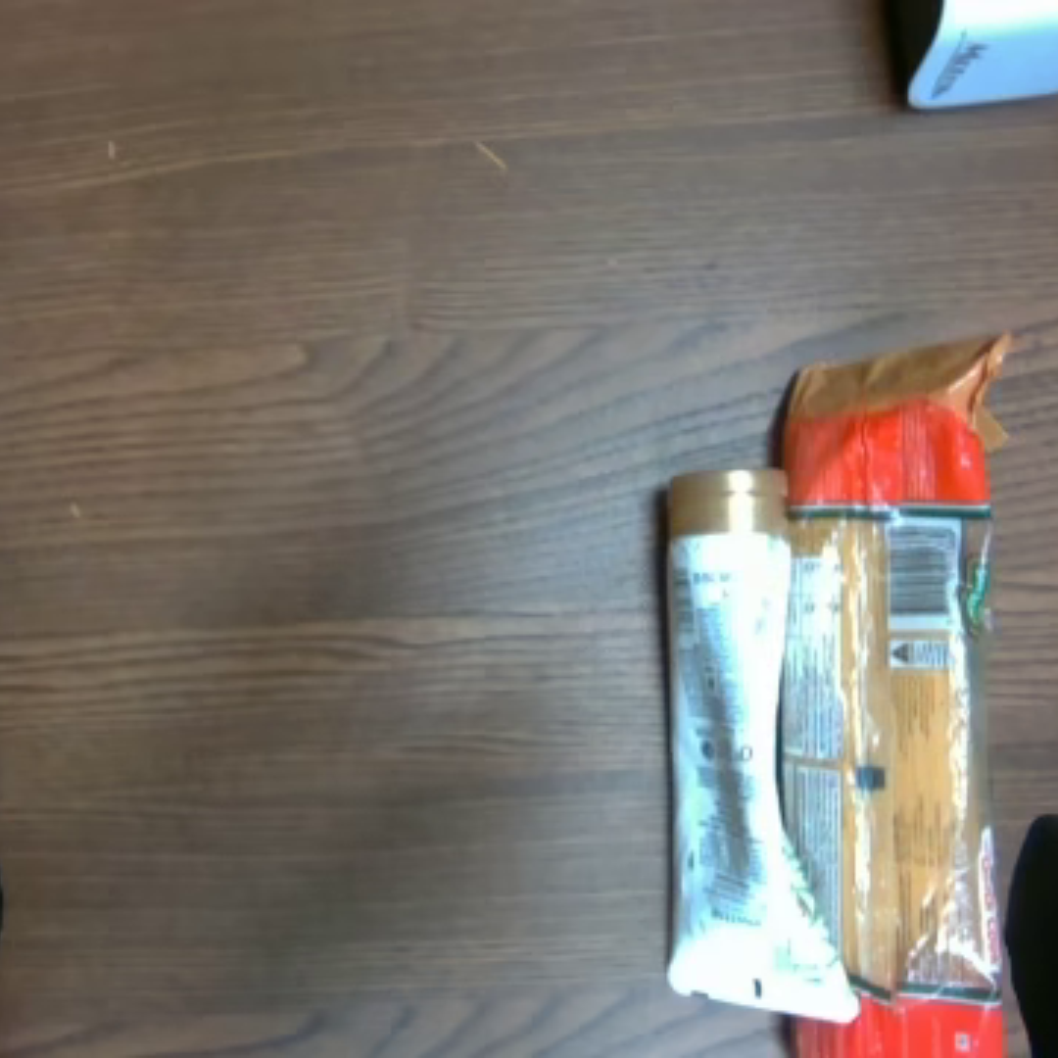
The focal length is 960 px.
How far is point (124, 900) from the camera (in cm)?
40.5
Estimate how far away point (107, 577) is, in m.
0.417
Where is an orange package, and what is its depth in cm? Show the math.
Position in the image: (891, 430)
Edges: (786, 696), (980, 698)
Apparent size = sqrt((980 - 786)**2 + (698 - 696)**2) = 194 px
Physical size ~ 7.1 cm
Depth = focal length * physical size / apparent size = 960 * 7.1 / 194 = 35.1 cm
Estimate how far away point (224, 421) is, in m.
0.422
